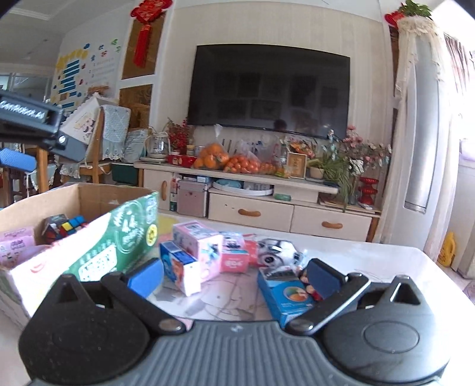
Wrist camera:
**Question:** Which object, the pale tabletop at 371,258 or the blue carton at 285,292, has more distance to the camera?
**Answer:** The pale tabletop.

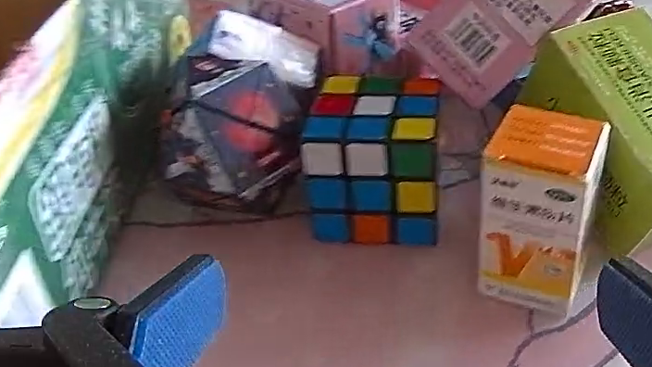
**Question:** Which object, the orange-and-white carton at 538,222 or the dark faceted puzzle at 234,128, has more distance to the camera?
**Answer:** The dark faceted puzzle.

